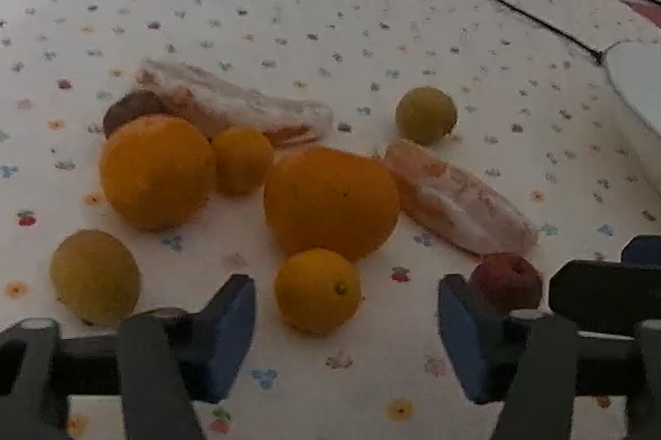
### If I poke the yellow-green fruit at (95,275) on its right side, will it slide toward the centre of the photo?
No

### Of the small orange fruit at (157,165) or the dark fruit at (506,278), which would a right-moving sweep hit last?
The dark fruit

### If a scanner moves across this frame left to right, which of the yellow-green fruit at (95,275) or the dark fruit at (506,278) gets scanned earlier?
The yellow-green fruit

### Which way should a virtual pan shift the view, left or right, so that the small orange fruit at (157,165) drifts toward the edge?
Right

